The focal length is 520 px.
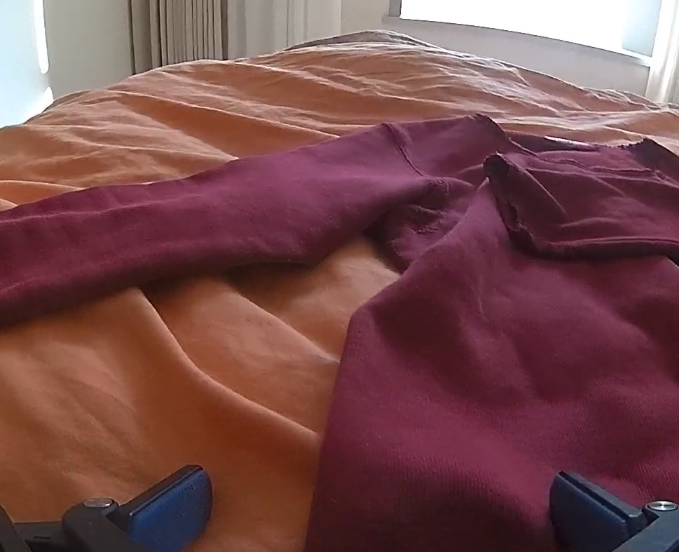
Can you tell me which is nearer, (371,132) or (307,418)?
(307,418)

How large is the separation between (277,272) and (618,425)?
0.174 metres

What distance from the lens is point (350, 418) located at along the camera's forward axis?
0.165 metres

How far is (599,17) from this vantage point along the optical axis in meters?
2.509

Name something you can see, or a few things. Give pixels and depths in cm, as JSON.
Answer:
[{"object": "orange bedspread", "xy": [59, 398], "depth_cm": 15.7}]

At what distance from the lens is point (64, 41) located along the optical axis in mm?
1941

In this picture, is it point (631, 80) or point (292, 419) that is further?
point (631, 80)

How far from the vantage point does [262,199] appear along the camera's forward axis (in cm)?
28.8

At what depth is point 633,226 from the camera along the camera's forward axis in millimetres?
313

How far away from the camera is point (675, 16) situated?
210.0 centimetres

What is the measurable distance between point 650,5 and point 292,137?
10.335 feet

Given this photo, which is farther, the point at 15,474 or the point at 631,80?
the point at 631,80

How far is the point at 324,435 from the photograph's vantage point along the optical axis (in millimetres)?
160

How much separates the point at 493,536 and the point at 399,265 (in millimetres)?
177

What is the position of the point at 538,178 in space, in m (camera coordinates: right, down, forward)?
(0.145, -0.075, 0.365)

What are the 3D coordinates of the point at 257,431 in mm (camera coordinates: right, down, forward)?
(-27, 49, 162)

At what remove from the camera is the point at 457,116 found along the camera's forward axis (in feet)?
1.749

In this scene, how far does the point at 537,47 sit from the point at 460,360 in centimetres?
279.2
